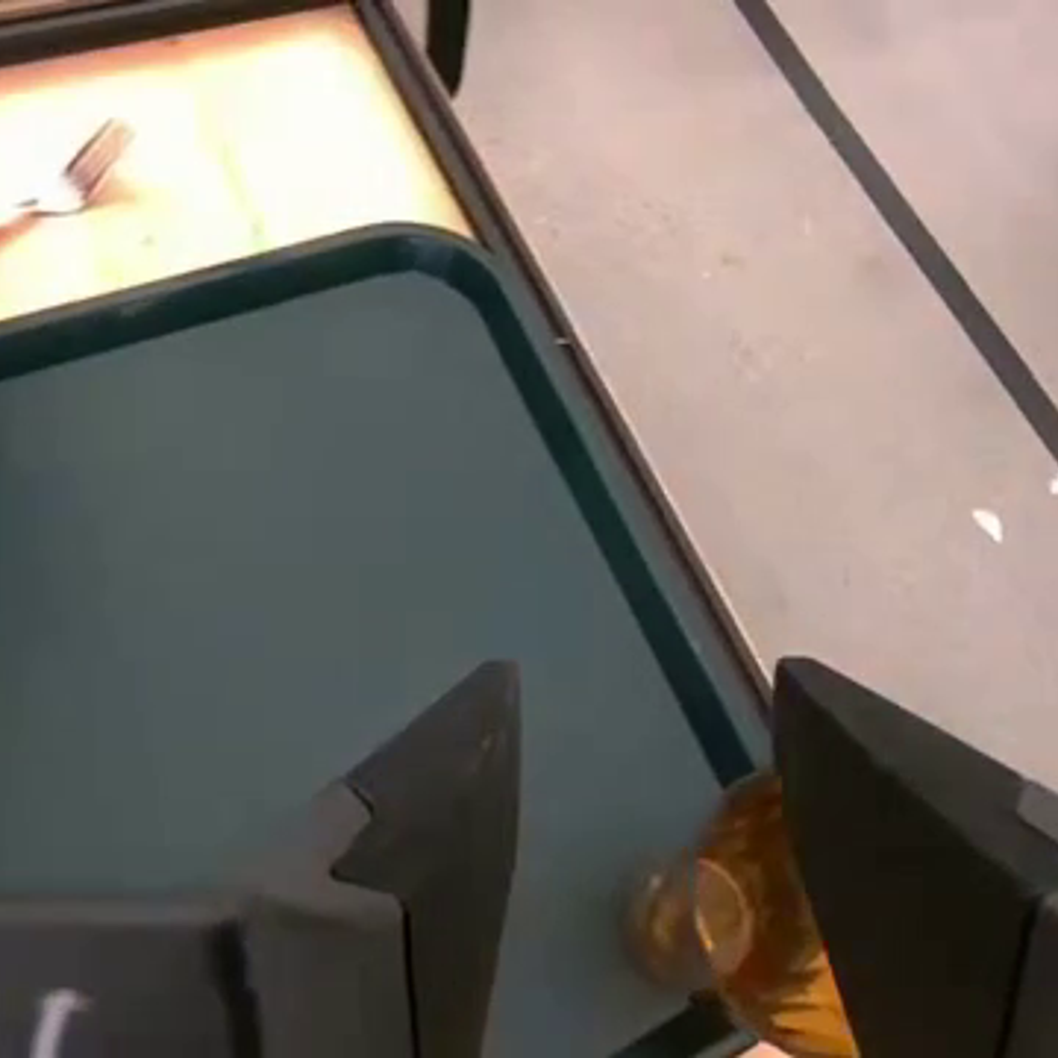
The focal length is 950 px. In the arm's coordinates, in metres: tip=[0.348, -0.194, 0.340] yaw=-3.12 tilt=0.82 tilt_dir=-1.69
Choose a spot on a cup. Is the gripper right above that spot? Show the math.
Cup: at (718, 915)
Going straight down, the gripper lands at: (456, 913)
Gap right in the picture ≈ 0.084 m
Gap up in the picture ≈ -0.008 m
Picture right, in the arm's axes = (cos(yaw), sin(yaw)) = (cos(-3.12), sin(-3.12)) = (-1.000, -0.022)
Picture up, in the arm's axes = (-sin(yaw), cos(yaw)) = (0.022, -1.000)
Move = gap right · picture right + gap up · picture up = 0.084 · (-1.000, -0.022) + (-0.008) · (0.022, -1.000) = (-0.084, 0.006) m
Target = tip + move = (0.348, -0.194) + (-0.084, 0.006) = (0.264, -0.188) m
Distance to move = √((-0.084)² + 0.006²) = 0.084 m
Lined up (within 0.02 m)? 0.084 ≥ 0.02, so no
